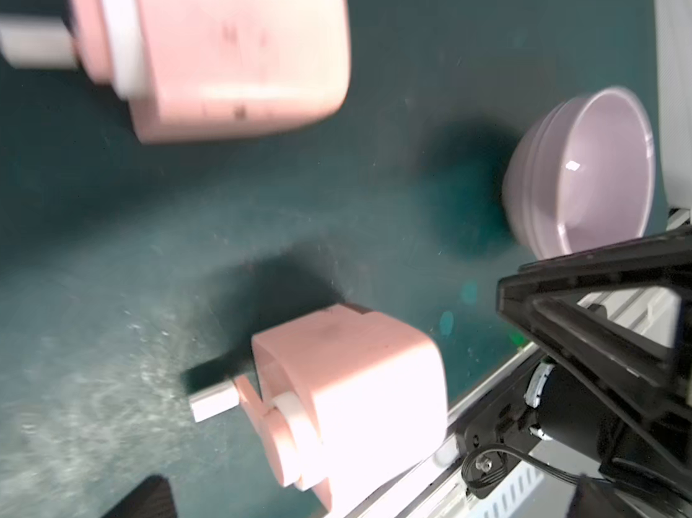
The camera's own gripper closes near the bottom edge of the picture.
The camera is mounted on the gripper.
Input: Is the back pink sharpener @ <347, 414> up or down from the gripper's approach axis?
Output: down
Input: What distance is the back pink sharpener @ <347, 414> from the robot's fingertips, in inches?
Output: 2.4
